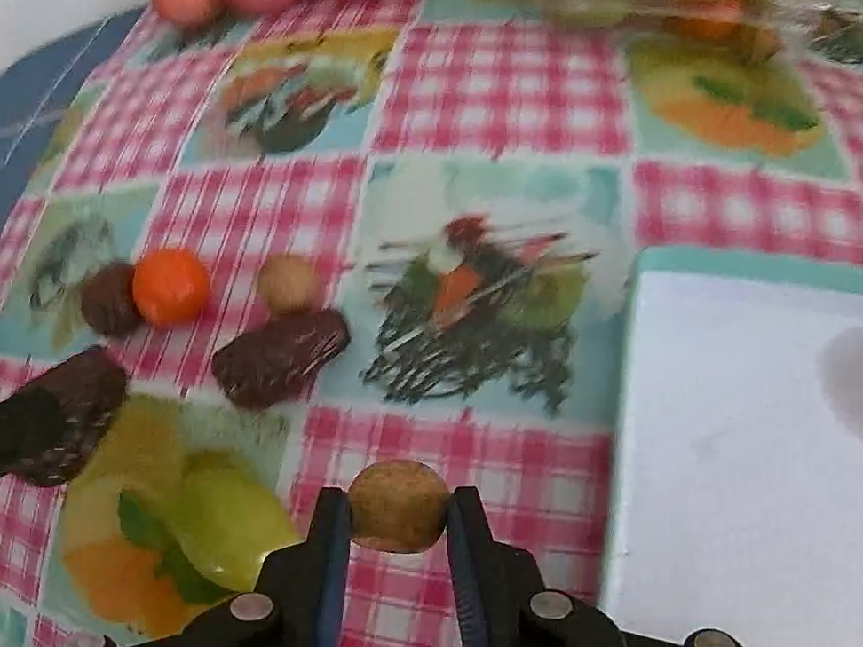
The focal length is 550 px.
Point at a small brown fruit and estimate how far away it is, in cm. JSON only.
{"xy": [396, 497], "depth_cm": 11.8}
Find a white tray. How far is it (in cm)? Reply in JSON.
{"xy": [855, 465], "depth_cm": 14.4}
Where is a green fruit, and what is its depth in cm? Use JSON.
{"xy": [224, 521], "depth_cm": 16.5}
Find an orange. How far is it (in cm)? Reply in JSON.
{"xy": [170, 277], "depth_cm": 22.0}
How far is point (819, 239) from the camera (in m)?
0.18
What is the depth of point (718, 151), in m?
0.20
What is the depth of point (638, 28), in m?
0.24
